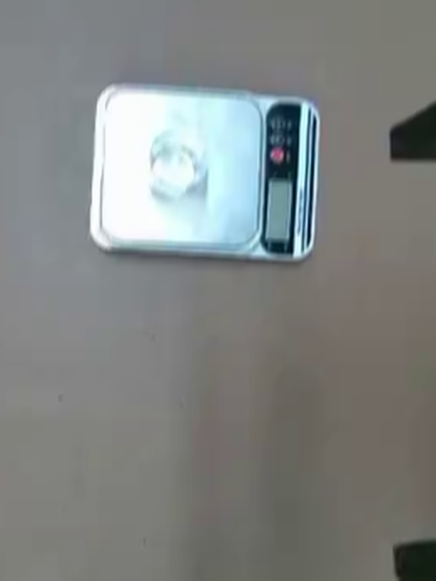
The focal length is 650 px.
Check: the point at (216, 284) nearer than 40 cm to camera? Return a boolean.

False

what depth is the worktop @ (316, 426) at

61.5 cm

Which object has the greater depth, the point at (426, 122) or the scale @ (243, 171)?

The scale @ (243, 171)

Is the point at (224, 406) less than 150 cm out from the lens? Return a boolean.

True

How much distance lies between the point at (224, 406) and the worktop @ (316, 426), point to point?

9.0 cm

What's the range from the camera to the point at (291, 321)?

61.5 cm

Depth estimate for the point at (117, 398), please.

59.0 cm

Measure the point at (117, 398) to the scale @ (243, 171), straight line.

23.5 cm

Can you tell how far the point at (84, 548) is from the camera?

58.1 cm

